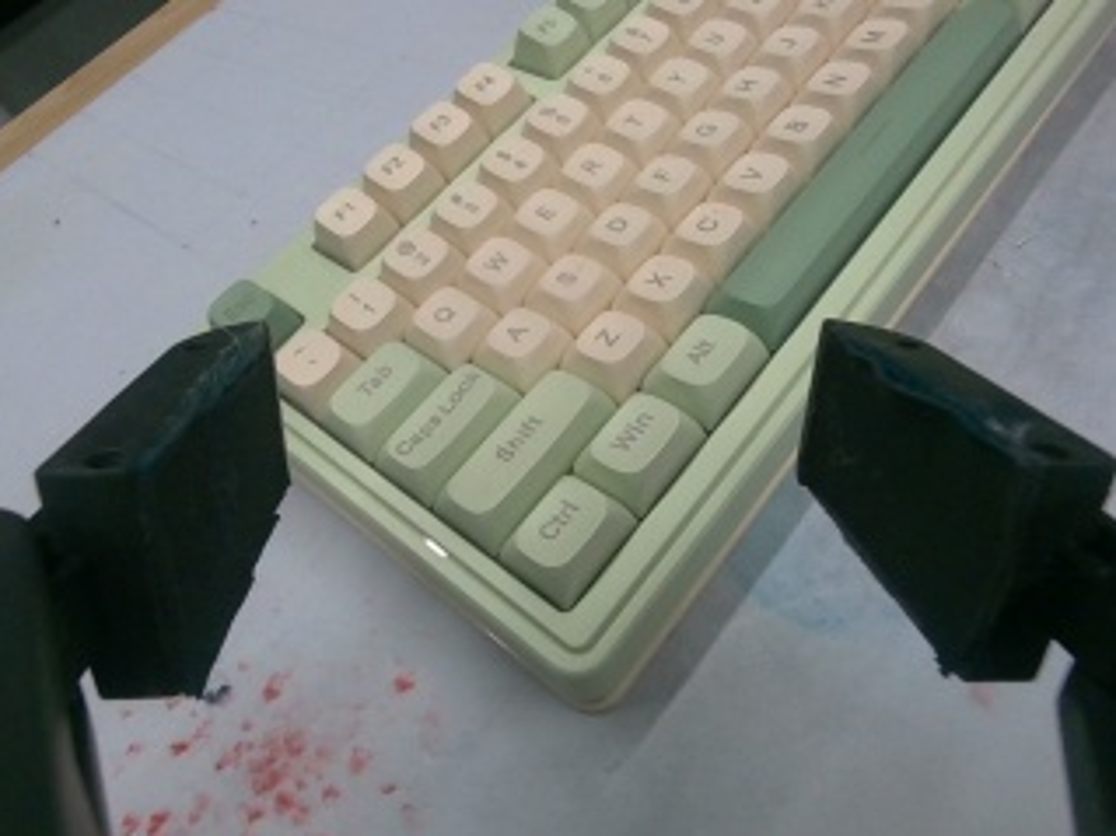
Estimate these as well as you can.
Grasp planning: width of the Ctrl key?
about 2.2 cm

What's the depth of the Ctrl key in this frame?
about 14.2 cm

